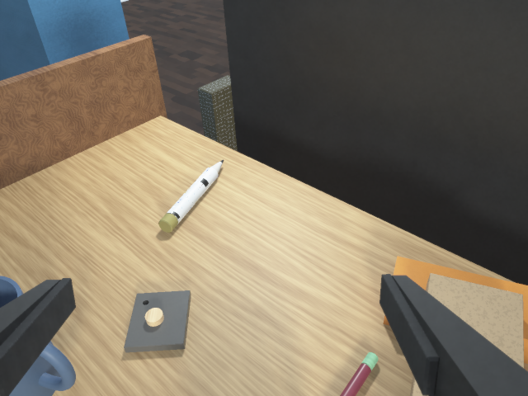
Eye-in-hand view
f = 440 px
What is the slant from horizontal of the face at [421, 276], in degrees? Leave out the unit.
0

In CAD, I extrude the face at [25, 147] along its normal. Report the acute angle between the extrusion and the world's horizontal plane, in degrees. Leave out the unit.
0

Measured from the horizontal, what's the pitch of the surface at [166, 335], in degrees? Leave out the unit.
0

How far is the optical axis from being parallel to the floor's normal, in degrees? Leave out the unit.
52

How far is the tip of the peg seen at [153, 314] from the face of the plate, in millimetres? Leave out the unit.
6

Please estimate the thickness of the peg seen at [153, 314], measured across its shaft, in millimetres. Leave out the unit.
16

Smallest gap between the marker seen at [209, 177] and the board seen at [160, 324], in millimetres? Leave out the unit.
92

